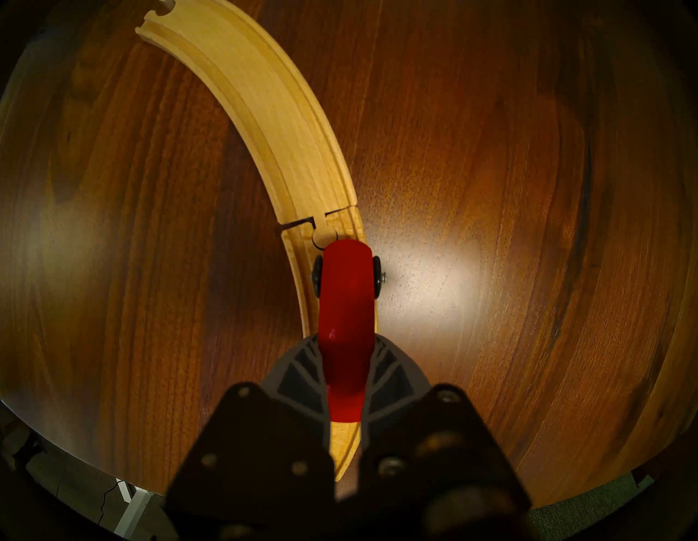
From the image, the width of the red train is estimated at 2.3 cm.
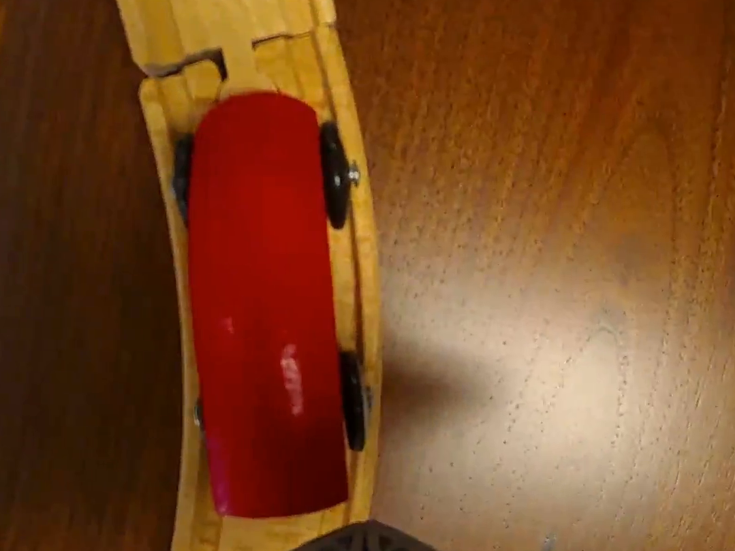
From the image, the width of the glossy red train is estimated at 2.5 cm.
